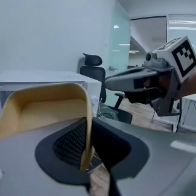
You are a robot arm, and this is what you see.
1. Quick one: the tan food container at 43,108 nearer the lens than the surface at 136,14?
Yes
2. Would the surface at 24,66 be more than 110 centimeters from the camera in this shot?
No
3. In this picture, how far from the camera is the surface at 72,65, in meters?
Roughly 1.032 meters
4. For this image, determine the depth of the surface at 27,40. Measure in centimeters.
Roughly 56.3 centimeters
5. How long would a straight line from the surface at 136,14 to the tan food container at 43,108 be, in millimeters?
Roughly 2747 millimeters
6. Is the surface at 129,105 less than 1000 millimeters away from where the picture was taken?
No
